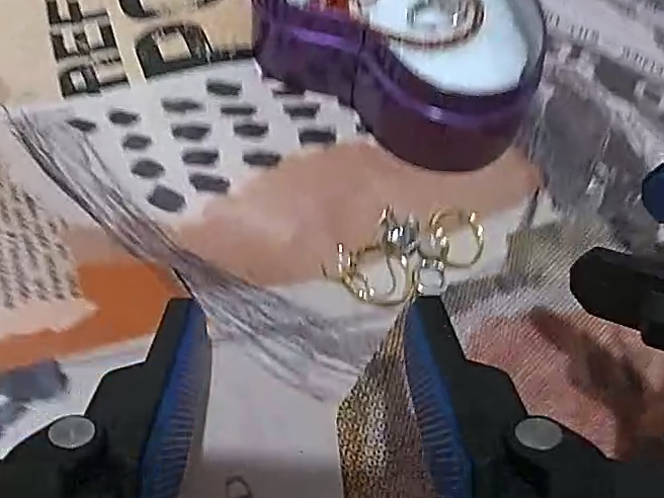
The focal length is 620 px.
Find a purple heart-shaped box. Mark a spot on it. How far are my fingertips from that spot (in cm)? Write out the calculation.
Where the fingertips would meet: at (307, 322), depth ≈ 13.1 cm
Purple heart-shaped box: at (348, 48), depth ≈ 19.0 cm
Forward = object depth - fingertip depth = 19.0 - 13.1 = 5.9 cm
Right of the fingertips ≈ 1.2 cm
Down from the fingertips ≈ -6.9 cm
Distance = sqrt(forward^2 + right^2 + down^2) = sqrt(5.9^2 + 1.2^2 + (-6.9)^2) = 9.2 cm
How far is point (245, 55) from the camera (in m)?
0.218
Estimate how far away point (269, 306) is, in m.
0.153
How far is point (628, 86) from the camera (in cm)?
22.2
